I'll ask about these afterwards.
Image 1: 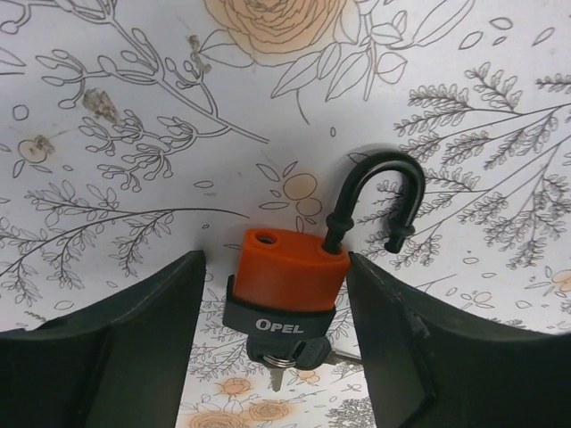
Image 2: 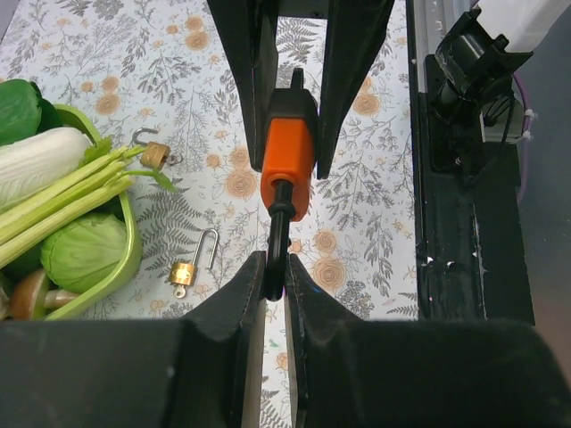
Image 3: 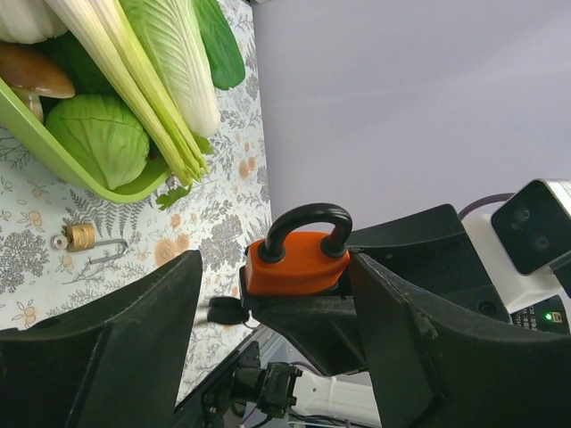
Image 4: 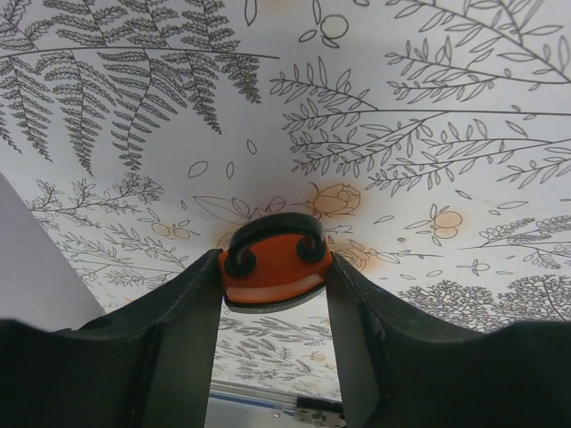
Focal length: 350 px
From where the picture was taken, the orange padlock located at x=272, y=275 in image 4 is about 13.6 cm away.
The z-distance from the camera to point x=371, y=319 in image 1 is 11.0 cm.
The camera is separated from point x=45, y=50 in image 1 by 10.0 cm.
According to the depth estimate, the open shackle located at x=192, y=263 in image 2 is 45.0 cm from the camera.
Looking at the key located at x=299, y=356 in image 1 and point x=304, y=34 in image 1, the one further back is the key located at x=299, y=356 in image 1.
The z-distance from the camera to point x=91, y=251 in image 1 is 14.6 cm.
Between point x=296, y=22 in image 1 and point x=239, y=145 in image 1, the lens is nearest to point x=296, y=22 in image 1.
